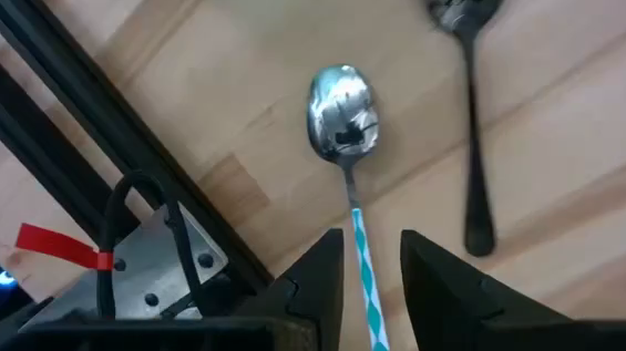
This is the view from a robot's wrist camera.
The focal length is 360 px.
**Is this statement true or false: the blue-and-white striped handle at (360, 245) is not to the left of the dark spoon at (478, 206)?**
false

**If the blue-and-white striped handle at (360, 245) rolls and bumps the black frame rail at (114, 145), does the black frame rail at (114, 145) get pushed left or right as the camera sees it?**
left

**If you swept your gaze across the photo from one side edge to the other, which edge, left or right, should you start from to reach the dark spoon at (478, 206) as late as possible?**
left

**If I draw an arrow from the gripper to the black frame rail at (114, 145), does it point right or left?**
left

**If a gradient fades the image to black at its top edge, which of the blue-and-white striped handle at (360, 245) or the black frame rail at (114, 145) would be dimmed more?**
the black frame rail

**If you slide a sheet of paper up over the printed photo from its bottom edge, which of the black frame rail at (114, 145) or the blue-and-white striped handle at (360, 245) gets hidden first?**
the blue-and-white striped handle

